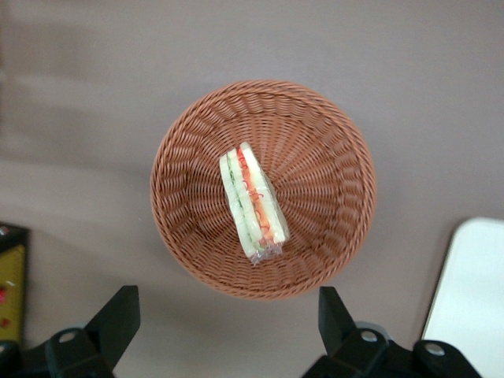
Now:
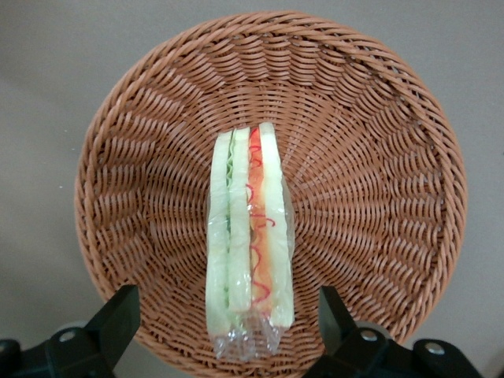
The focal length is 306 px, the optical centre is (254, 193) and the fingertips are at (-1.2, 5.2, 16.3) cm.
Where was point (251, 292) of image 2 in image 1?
[260, 231]
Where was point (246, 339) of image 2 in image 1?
[265, 252]
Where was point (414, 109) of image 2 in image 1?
[344, 131]
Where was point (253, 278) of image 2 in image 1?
[260, 225]
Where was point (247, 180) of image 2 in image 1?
[242, 178]
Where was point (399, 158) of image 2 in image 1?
[341, 158]
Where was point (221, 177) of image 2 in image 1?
[229, 181]
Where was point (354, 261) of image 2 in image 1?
[318, 223]
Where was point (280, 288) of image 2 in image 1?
[273, 223]
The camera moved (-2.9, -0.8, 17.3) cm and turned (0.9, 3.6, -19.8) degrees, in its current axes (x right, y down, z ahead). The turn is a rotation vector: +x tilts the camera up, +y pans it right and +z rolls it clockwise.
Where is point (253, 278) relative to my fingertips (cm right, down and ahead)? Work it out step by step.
Match in image 1: (260, 225)
Lens distortion: small
Corrected for the turn = (260, 225) rotated by (-0.9, -3.6, 19.8) degrees = (229, 227)
Parallax in y = 227 - 278 = -51 px
Pixels from centre = 227 - 193 = 34 px
Depth = (focal length * move down - pixels from centre * move ahead) / parallax = (306 * (-0.8) - 34 * 17.3) / (-51) = (-244.8 - 588.2) / (-51) = -833 / (-51) = 16.3 cm
Right of the camera = (x - centre x) * depth / focal length = (253 - 254) * 16.3 / 306 = -0.1 cm
Down from the camera = (y - centre y) * depth / focal length = (278 - 193) * 16.3 / 306 = 4.5 cm
From the fingertips = (right, down, depth) - fingertips = (-0.1, 4.5, 16.3) - (-1.2, 5.2, 16.3) = (1.1, -0.7, 0.0) cm
Between the fingers? yes
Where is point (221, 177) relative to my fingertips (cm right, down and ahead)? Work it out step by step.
Match in image 1: (229, 181)
Lens distortion: small
Corrected for the turn = (229, 181) rotated by (-0.9, -3.6, 19.8) degrees = (215, 175)
Parallax in x = 215 - 221 = -6 px, too small to triangulate
Estimated depth ≈ 21.1 cm
Right of the camera = (x - centre x) * depth / focal length = (221 - 254) * 21.1 / 306 = -2.3 cm
Down from the camera = (y - centre y) * depth / focal length = (177 - 193) * 21.1 / 306 = -1.1 cm
From the fingertips = (right, down, depth) - fingertips = (-2.3, -1.1, 21.1) - (-1.2, 5.2, 16.3) = (-1.1, -6.3, 4.8) cm
Between the fingers? no
